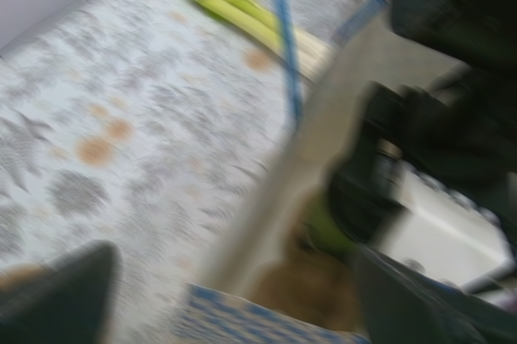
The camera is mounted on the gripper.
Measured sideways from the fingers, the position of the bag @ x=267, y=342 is 0.018 meters to the right.
